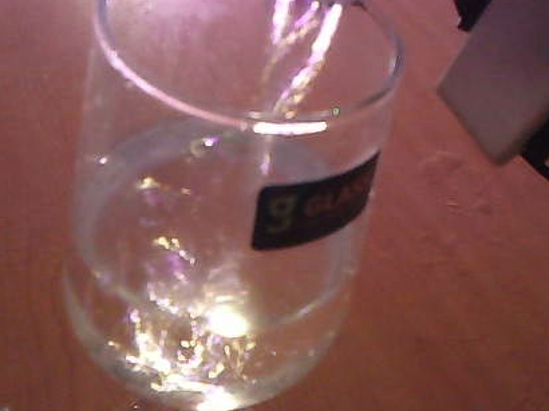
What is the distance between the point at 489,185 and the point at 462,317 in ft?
0.39

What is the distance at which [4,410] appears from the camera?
279 mm

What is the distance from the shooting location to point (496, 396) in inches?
12.31

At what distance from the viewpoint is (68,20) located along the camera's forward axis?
477 millimetres

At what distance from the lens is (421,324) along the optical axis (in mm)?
336

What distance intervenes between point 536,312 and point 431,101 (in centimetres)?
19.5

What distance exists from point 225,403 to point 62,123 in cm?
29.8

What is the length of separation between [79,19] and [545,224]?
0.38 m

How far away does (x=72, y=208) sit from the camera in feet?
1.17

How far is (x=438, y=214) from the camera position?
1.295 feet

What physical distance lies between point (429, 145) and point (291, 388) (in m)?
0.22

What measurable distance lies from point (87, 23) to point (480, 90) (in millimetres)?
418

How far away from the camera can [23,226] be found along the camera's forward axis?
34.5 centimetres

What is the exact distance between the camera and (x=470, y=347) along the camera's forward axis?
0.33 metres

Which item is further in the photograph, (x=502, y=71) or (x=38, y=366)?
(x=38, y=366)

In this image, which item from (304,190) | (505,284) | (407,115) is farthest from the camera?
(407,115)

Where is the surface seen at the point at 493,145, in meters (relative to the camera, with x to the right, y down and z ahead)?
(0.045, -0.012, 0.123)

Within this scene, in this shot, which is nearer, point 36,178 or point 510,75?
point 510,75

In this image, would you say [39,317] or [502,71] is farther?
[39,317]

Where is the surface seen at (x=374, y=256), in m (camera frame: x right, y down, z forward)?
(0.060, 0.031, 0.364)

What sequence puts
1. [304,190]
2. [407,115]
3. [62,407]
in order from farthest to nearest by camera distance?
[407,115], [62,407], [304,190]

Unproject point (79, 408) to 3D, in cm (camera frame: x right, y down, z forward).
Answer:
(-8.8, 9.2, 28.3)

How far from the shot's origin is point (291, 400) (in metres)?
0.30
